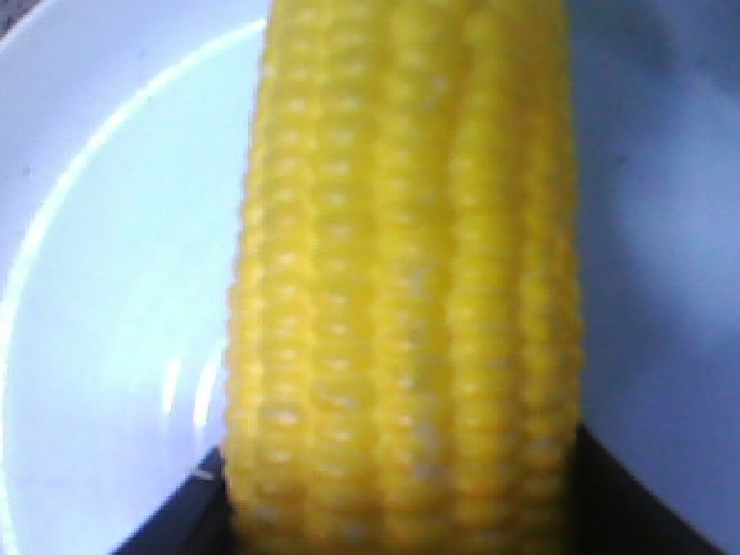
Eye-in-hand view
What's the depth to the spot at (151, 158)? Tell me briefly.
Measured from the camera, the spot at (151, 158) is 15 cm away.
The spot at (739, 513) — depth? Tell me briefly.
In this image, the depth of the spot at (739, 513) is roughly 13 cm.
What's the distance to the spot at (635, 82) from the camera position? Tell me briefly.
The z-distance from the camera to the spot at (635, 82) is 13 cm.
